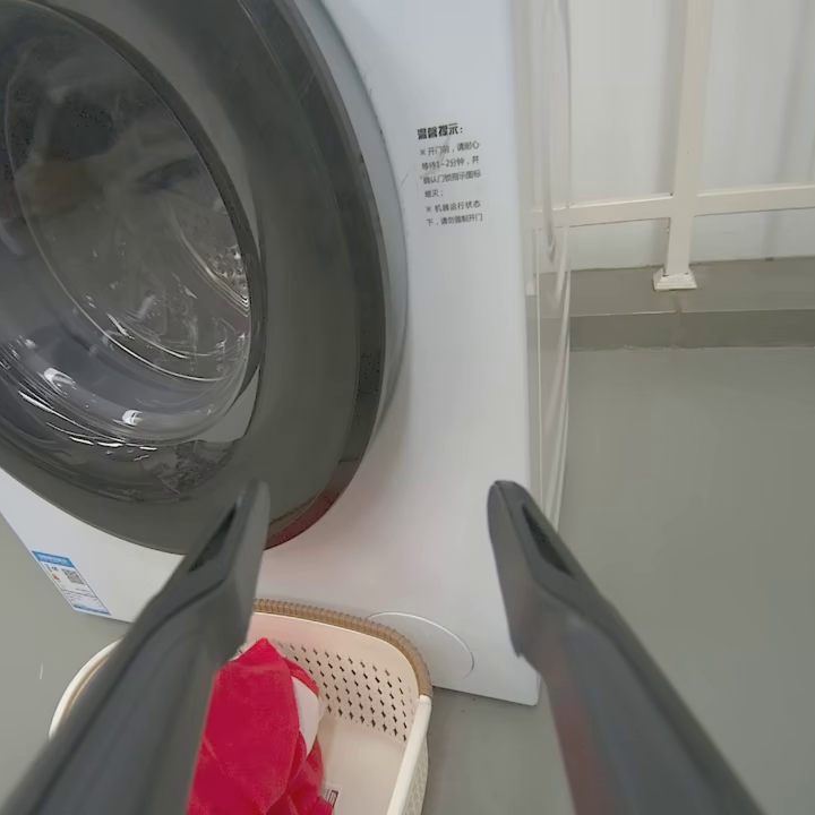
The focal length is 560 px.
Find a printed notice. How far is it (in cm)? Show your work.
Position in the image: (448, 148)
Edge pixels: (448, 124), (454, 225)
Apparent size = √((454 − 448)² + (225 − 124)²) = 101 px
Physical size ≈ 4.9 cm
Distance from the camera = focal length × physical size / apparent size = 560 × 4.9 / 101 = 27.2 cm
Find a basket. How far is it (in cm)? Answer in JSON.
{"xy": [358, 658], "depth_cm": 48.3}
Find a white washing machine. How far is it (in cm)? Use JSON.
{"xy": [137, 315], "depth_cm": 46.5}
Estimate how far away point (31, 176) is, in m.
0.408
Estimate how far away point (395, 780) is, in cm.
47.3
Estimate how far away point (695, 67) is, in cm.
87.9
